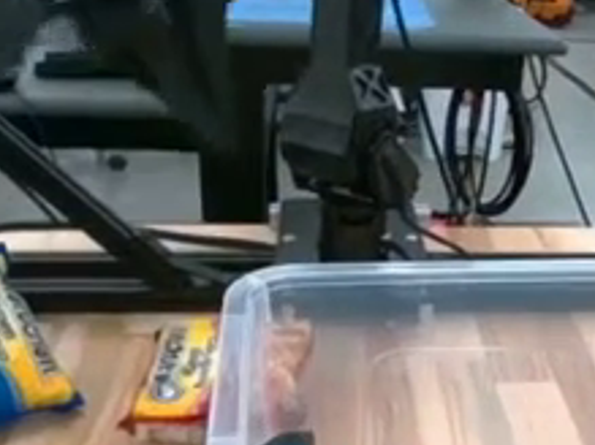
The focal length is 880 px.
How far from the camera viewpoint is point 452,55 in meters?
1.080

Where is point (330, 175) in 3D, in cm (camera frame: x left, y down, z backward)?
(-2.5, -3.2, -63.6)

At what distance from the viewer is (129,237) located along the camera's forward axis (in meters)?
0.720

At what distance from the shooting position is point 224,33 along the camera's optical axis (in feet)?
1.419

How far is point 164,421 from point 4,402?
0.330ft

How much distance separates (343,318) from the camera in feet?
1.404

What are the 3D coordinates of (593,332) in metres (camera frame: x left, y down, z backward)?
(-0.152, 0.056, -0.433)

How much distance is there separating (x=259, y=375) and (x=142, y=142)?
2.832 feet

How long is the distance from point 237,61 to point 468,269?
708mm

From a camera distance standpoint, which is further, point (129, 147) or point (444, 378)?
point (129, 147)

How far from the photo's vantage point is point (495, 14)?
1194 mm

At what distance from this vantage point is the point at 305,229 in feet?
2.397

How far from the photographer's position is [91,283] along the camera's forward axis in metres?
0.745

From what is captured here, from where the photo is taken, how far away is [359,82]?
2.005ft

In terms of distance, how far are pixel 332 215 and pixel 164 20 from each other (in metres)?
0.277
